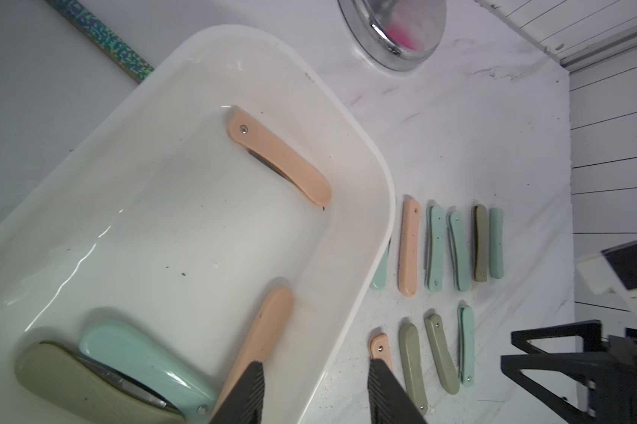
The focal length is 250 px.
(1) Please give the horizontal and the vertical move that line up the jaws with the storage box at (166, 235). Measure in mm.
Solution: To face the storage box at (166, 235) head-on, the hand should translate 93mm left and 6mm up.
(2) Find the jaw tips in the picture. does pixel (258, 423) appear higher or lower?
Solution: Pixel (258, 423) is lower in the picture.
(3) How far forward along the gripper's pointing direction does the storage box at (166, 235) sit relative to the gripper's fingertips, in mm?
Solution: The approach-axis offset between the TCP and the storage box at (166, 235) is 87mm.
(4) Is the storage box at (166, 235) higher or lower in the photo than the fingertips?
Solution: The storage box at (166, 235) is higher in the photo.
